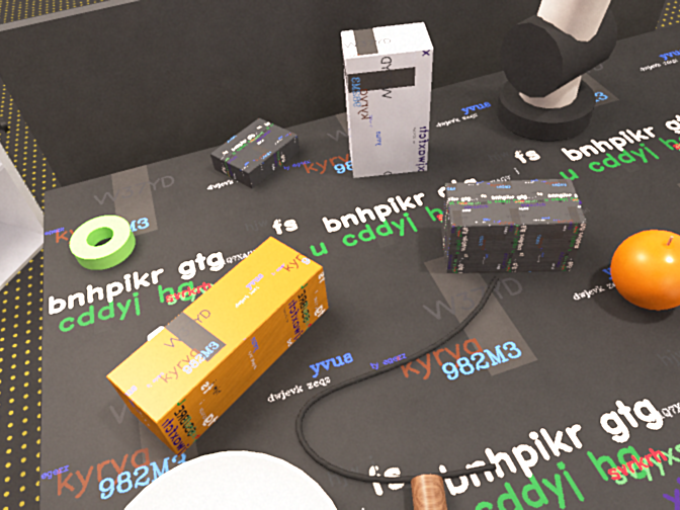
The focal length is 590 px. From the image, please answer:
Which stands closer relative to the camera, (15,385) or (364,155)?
(364,155)

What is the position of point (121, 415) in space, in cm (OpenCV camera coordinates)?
(-20.0, 14.7, 53.3)

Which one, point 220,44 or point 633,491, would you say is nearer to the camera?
point 633,491

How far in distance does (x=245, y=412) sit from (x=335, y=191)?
0.302 metres

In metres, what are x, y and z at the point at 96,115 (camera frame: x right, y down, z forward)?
(-0.350, -0.200, 0.834)

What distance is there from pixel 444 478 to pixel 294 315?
0.632 feet

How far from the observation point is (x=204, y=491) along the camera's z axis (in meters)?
0.462

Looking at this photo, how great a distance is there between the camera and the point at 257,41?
2.749 feet

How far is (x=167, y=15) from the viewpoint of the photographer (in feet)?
2.530

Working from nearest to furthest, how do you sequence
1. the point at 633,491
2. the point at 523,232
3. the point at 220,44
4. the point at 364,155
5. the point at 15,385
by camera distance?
the point at 633,491 < the point at 523,232 < the point at 364,155 < the point at 220,44 < the point at 15,385

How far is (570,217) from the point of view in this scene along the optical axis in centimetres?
56.3

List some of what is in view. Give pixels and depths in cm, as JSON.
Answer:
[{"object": "box", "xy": [511, 226], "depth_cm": 56.3}]

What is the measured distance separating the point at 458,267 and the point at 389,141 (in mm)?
182

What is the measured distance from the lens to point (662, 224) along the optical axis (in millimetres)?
644

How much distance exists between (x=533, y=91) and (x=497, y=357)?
1.150ft

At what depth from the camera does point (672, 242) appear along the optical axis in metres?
0.535

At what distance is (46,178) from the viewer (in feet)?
5.934

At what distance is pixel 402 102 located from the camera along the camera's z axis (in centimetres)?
65.6
